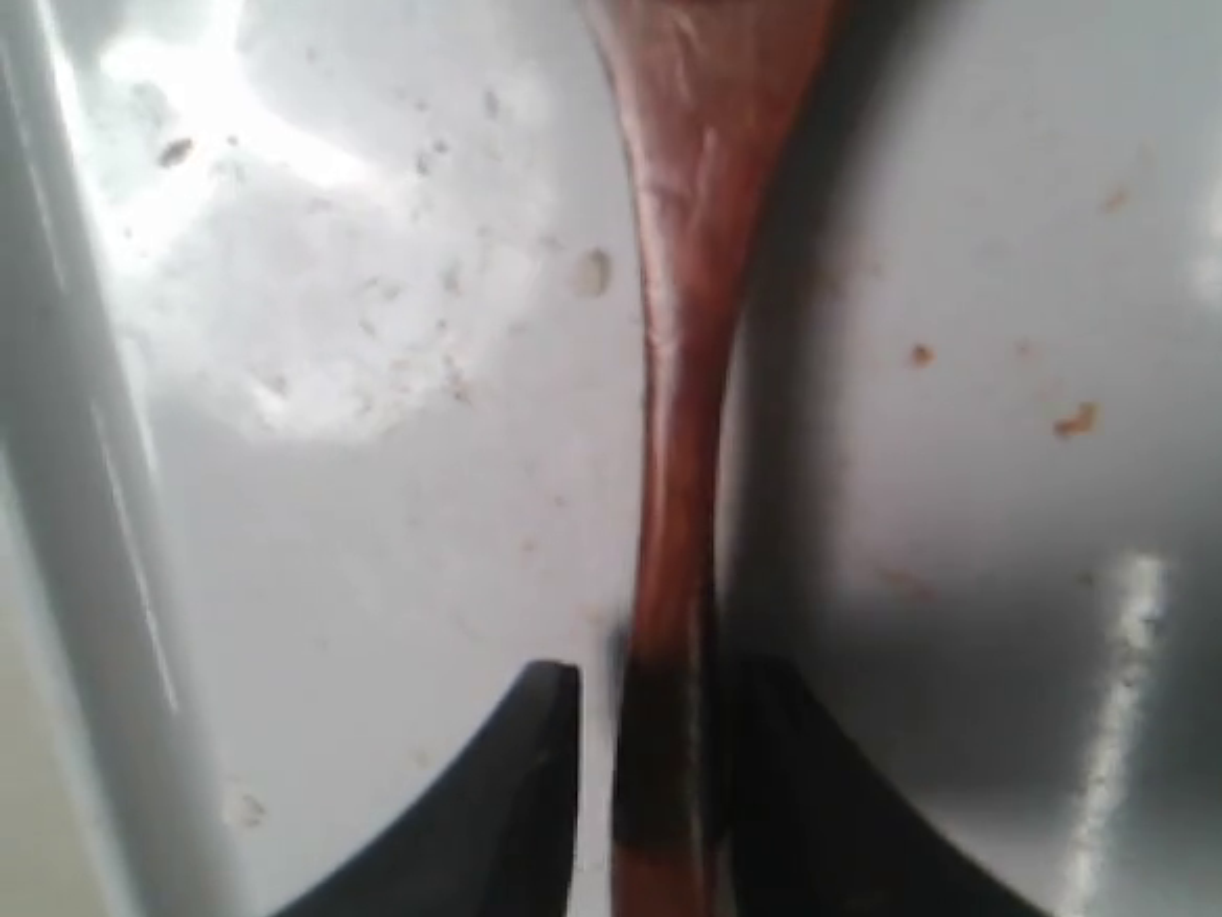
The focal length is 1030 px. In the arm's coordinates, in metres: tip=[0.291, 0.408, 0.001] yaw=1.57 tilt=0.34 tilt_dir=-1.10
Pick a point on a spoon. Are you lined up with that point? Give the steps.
Spoon: pixel (714, 74)
Going straight down, the gripper lands at: (661, 734)
Offset right in the image ≈ 0.002 m
Offset up in the image ≈ 0.072 m
Image right, in the arm's axes = (cos(yaw), sin(yaw)) = (cos(1.57), sin(1.57)) = (0.001, 1.000)
Image up, in the arm's axes = (-sin(yaw), cos(yaw)) = (-1.000, 0.001)
Move = offset right · image right + offset up · image up = 0.002 · (0.001, 1.000) + 0.072 · (-1.000, 0.001) = (-0.072, 0.002) m
New position = tip + move = (0.291, 0.408) + (-0.072, 0.002) = (0.219, 0.410) m
Length of the move = √((-0.072)² + 0.002²) = 0.072 m
Lined up (within 0.02 m)? 0.072 ≥ 0.02, so no
